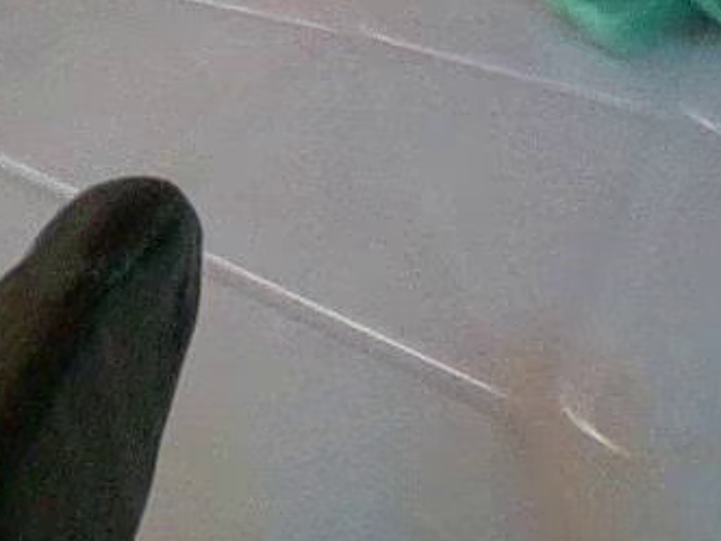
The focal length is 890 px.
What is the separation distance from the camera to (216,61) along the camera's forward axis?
288 mm

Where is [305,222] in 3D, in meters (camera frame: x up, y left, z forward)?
(0.012, 0.013, 0.215)

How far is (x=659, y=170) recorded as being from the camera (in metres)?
0.216

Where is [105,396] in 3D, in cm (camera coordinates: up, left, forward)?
(-1.0, 2.1, 7.7)

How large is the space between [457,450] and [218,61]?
17.5 centimetres

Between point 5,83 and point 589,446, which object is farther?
point 5,83

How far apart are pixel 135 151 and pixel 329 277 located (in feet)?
0.271

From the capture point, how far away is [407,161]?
0.231 metres

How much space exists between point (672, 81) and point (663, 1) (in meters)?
0.025

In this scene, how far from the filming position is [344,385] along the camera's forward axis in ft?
0.573

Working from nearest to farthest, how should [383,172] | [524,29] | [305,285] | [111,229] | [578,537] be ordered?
[111,229], [578,537], [305,285], [383,172], [524,29]

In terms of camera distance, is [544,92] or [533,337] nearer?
[533,337]

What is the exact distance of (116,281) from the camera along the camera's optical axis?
0.262 ft

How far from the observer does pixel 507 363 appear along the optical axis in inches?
6.85

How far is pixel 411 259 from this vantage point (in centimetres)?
20.1

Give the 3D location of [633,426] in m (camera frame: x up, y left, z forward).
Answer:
(-0.028, -0.050, 0.160)

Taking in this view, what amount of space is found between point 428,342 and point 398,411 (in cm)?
1.9

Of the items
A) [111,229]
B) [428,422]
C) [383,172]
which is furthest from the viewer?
[383,172]

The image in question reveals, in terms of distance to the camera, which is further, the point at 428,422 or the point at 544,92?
the point at 544,92

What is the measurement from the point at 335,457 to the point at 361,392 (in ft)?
0.051

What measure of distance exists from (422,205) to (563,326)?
0.053 metres

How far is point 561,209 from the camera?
0.685 feet

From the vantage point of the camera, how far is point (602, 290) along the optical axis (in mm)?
187
